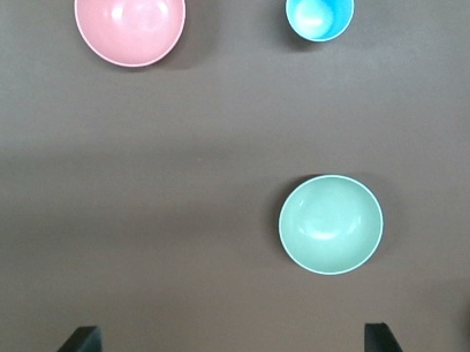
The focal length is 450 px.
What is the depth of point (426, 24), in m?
0.576
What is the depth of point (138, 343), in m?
0.669
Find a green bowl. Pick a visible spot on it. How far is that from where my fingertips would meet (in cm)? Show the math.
Where the fingertips would meet: pixel (234, 329), depth ~ 16.4 cm
Green bowl: pixel (332, 220), depth ~ 61.7 cm
Forward = object depth - fingertip depth = 61.7 - 16.4 = 45.3 cm
Right of the fingertips ~ 10.5 cm
Down from the fingertips ~ 1.3 cm
Distance = sqrt(forward**2 + right**2 + down**2) = sqrt(45.3**2 + 10.5**2 + 1.3**2) = 46.5 cm
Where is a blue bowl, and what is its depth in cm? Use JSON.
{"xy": [319, 7], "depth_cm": 57.2}
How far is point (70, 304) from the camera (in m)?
0.660
